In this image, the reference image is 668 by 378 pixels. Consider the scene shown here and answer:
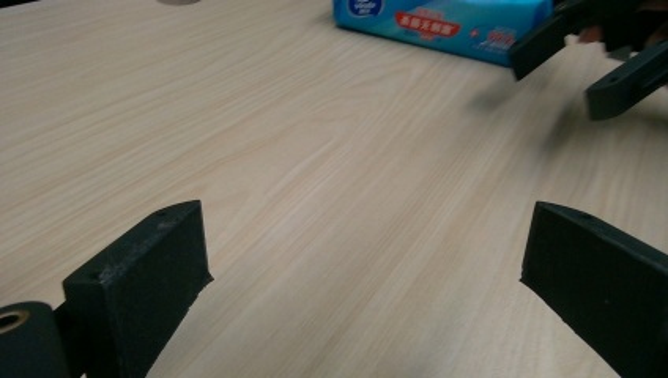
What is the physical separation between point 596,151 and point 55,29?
46.1 centimetres

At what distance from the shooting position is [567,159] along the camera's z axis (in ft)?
0.757

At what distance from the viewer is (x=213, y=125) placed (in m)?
0.230

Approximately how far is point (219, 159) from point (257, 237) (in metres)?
0.063

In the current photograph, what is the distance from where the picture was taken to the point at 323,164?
0.693 ft

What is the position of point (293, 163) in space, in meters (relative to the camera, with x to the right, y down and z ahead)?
(-0.025, -0.016, 0.210)

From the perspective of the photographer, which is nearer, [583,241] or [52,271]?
[583,241]

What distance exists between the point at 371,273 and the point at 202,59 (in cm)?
23.8

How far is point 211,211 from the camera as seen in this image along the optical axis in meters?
0.180

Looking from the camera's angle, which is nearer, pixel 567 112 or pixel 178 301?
pixel 178 301

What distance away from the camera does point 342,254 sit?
0.551 feet

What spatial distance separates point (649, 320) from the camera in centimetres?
6.3

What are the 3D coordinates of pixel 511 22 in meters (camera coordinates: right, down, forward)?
(0.153, -0.144, 0.294)

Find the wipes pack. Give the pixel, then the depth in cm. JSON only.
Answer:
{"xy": [441, 21], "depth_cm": 31.0}

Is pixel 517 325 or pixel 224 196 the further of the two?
pixel 224 196

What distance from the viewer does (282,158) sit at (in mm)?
212

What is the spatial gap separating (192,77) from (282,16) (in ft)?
0.490

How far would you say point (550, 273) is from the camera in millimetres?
87
